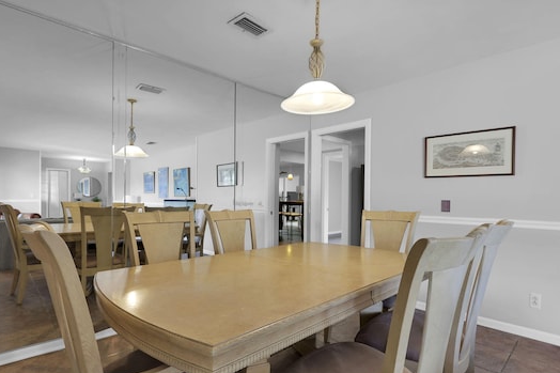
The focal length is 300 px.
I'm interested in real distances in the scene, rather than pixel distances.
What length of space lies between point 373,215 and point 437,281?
1900 millimetres

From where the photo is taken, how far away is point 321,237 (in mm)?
4630

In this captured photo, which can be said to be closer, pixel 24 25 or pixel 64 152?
pixel 24 25

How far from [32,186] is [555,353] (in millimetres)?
4380

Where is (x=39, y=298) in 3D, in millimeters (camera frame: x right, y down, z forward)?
(-2101, 982, 2585)

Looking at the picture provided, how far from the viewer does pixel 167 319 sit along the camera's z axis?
832mm

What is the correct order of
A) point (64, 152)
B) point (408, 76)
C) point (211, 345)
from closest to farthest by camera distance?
1. point (211, 345)
2. point (64, 152)
3. point (408, 76)

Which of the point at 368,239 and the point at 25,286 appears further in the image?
the point at 368,239

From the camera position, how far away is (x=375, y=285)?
124 cm

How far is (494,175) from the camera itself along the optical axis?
2.78 metres

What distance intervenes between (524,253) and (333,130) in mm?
2465

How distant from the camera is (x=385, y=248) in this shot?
253 centimetres

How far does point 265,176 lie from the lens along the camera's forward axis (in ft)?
13.8

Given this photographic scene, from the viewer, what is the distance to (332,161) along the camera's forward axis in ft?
27.2

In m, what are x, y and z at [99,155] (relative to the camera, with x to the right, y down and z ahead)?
(-1.66, -0.28, 2.81)

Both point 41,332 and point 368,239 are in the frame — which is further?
point 368,239

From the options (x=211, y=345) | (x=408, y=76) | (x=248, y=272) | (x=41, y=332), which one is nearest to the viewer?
(x=211, y=345)

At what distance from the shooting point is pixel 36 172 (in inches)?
102

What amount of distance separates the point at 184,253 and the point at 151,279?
2.20 metres

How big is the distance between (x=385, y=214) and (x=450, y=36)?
5.02 ft

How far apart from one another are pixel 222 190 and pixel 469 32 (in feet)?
9.38

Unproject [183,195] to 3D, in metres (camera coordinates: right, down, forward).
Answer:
(-1.13, 0.11, 3.52)

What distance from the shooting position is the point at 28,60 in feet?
8.49
